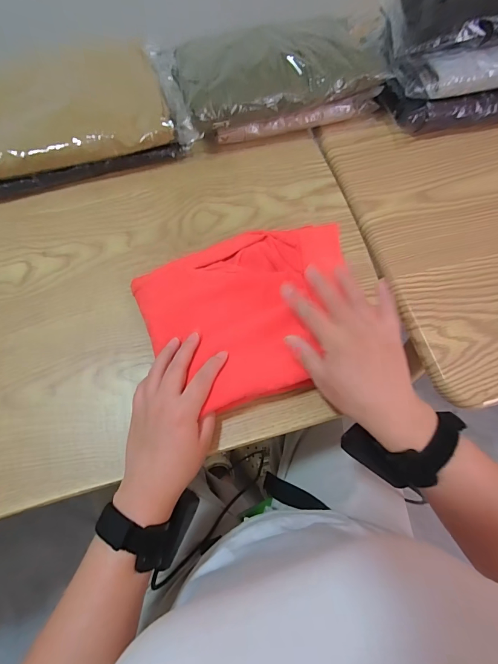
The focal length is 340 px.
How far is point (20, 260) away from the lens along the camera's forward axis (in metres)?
0.428

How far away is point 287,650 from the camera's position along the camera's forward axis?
0.189m

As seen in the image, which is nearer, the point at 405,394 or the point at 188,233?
the point at 405,394

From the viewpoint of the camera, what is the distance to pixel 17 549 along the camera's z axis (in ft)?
3.135

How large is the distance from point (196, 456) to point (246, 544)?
0.508 feet

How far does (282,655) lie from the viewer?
0.187 metres

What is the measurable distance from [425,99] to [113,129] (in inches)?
16.36

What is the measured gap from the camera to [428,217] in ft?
1.491

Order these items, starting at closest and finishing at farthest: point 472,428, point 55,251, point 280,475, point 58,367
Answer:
point 58,367, point 55,251, point 280,475, point 472,428

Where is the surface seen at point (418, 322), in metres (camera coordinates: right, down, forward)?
(0.196, -0.010, 0.401)

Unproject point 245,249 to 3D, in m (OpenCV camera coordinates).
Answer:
(-0.004, -0.091, 0.377)

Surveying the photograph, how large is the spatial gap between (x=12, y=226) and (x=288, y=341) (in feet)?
1.295

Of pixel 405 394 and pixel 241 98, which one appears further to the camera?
pixel 241 98

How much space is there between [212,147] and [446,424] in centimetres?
46.7

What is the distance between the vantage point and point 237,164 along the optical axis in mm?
491

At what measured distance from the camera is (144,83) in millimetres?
477

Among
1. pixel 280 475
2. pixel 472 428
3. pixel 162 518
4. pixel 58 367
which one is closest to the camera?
pixel 162 518

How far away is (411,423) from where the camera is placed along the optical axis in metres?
0.293

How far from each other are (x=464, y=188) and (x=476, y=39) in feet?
0.563

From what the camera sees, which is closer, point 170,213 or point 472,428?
point 170,213

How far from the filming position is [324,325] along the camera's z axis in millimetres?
323

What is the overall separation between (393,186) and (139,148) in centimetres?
34.3

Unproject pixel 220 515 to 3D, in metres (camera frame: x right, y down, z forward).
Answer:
(-0.045, 0.293, 0.548)
